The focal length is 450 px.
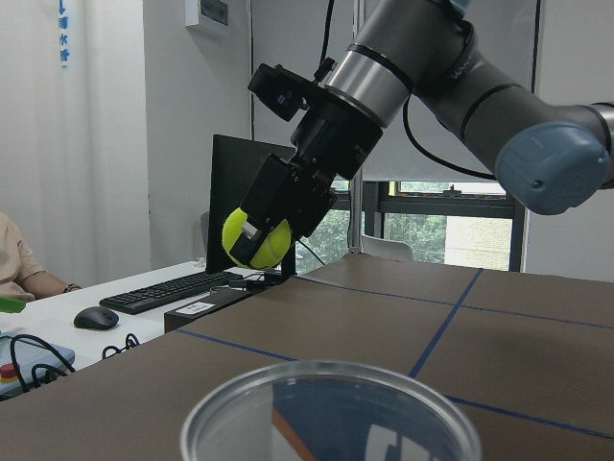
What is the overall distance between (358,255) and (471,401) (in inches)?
34.41

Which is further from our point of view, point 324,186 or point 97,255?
point 97,255

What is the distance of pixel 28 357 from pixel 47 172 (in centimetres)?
196.6

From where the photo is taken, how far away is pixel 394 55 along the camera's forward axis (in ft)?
1.240

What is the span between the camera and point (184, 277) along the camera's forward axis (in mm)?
1457

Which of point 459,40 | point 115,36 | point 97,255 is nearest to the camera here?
point 459,40

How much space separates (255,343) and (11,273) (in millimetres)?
1273

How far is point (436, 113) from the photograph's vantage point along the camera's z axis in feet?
1.469

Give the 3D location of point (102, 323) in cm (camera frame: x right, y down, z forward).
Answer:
(-47.4, 21.0, 103.1)

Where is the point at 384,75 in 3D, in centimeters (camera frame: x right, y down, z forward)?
(6.6, -13.4, 37.9)

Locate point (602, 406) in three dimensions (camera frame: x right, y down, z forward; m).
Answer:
(0.356, 0.210, 0.534)

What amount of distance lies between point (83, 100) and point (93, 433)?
2306 millimetres

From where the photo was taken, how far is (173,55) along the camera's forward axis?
240.3cm

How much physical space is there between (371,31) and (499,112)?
5.19 inches

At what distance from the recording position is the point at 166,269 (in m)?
1.655

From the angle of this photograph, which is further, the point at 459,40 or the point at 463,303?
the point at 463,303

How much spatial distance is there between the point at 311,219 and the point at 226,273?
3.669 ft

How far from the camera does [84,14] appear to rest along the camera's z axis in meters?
2.324

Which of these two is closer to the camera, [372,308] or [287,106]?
[287,106]

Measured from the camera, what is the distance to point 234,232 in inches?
15.57

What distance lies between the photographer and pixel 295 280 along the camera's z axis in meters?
1.087

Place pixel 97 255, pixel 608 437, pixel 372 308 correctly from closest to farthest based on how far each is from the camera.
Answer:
1. pixel 608 437
2. pixel 372 308
3. pixel 97 255

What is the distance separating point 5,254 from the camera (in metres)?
1.566
